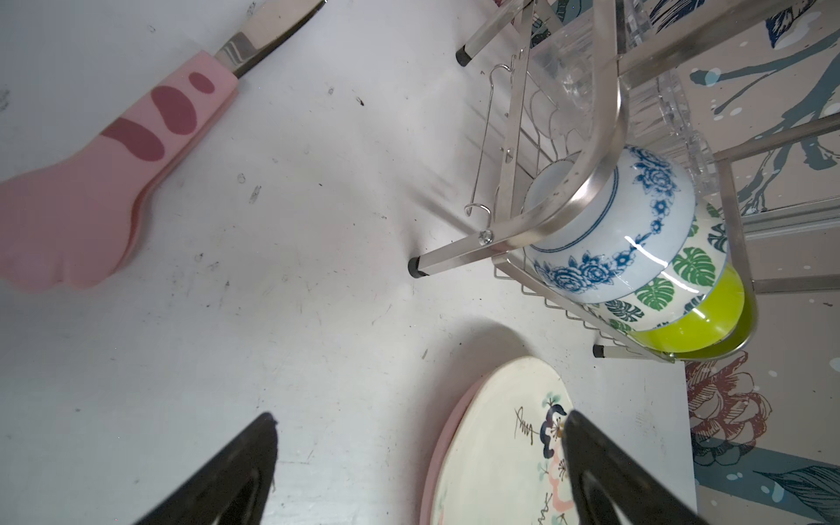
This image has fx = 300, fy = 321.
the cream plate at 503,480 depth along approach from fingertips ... 3 in.
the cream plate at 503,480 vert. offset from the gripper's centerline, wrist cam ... Down 7 in.
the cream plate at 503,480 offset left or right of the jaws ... Right 3 in.
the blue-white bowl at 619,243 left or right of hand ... Right.
